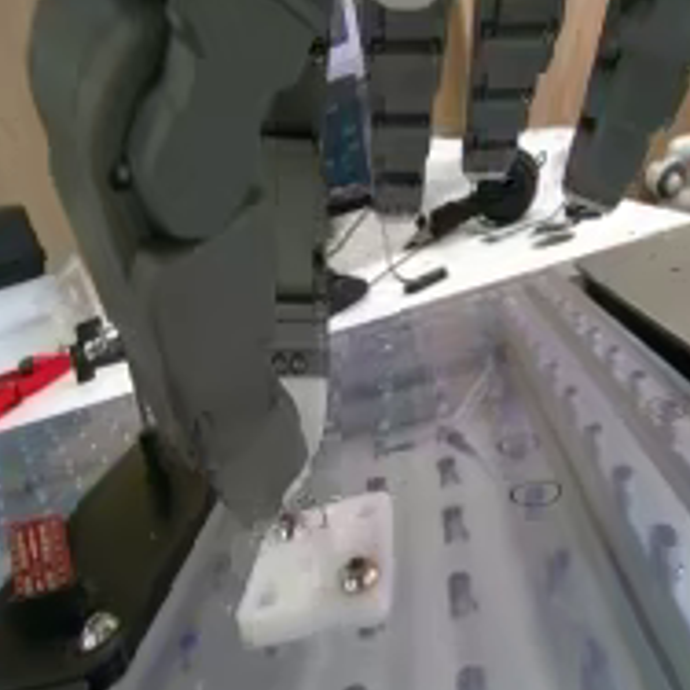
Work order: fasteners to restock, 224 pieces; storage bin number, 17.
Of the surface at (390, 310) and the surface at (317, 541), which sits deeper in the scene?
Answer: surface at (390, 310)
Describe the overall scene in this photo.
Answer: A grey robotic gripper reaches down toward a small pale piece with a shiny screw head, resting on a slotted metallic surface. Behind it is a white tabletop with dark cables and other items, and something red is at the left edge.
Please tell me the depth of the white block near (310, 600) as seen from the camera. Give it in cm.
Answer: 12.7
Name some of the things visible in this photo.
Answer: Grey gripper, pale plastic piece, screws, cables, slotted metal surface, red object
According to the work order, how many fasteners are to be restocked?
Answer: The work order calls for 224 pieces to be restocked.
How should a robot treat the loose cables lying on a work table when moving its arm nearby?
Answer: Avoid snagging or pulling them
